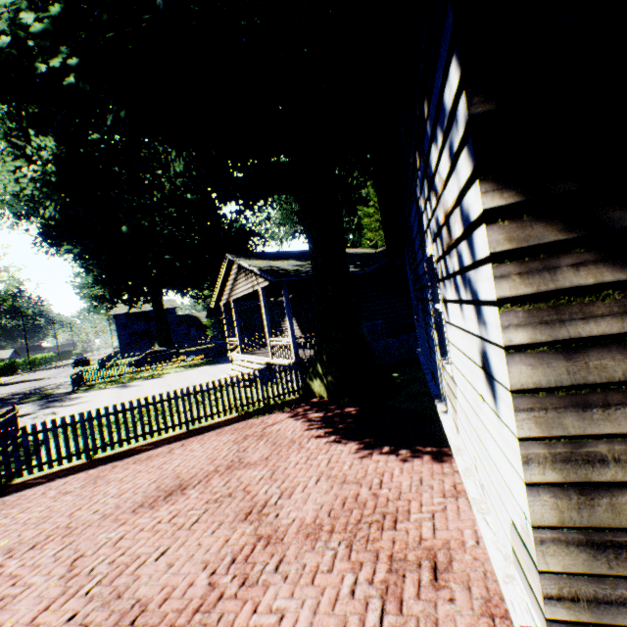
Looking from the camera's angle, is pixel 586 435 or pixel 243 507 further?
pixel 243 507

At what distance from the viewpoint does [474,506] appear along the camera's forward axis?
2.74 m

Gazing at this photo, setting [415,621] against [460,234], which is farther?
[415,621]

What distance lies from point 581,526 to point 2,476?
11.0 meters

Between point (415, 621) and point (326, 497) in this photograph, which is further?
point (326, 497)

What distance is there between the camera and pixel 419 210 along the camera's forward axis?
4395mm

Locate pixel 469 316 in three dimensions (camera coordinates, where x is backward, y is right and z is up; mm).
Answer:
(-2279, 1136, -25)

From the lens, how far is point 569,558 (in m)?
1.58

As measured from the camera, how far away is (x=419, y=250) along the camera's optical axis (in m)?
5.32

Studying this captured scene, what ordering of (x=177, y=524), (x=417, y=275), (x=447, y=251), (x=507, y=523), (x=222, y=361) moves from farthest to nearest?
(x=222, y=361) > (x=417, y=275) > (x=177, y=524) > (x=447, y=251) > (x=507, y=523)

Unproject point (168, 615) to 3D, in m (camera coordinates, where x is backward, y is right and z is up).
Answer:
(-3.35, -1.55, -3.23)

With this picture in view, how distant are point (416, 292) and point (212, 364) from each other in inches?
834

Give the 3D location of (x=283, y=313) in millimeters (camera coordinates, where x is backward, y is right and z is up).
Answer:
(-24953, -2378, -39)

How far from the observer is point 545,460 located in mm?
1585

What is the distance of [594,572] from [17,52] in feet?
39.0

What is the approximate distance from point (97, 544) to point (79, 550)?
23 centimetres

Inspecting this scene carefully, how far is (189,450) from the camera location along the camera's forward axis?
7.92 metres

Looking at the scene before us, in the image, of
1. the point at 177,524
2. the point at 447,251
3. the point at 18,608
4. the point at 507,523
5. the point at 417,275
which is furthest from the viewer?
the point at 417,275

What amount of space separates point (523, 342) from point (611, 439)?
0.60 m

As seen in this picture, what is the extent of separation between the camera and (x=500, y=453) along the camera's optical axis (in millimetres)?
2012

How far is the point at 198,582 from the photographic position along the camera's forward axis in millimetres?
3725

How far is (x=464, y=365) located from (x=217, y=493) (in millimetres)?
5050

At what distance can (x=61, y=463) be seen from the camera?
8.03m
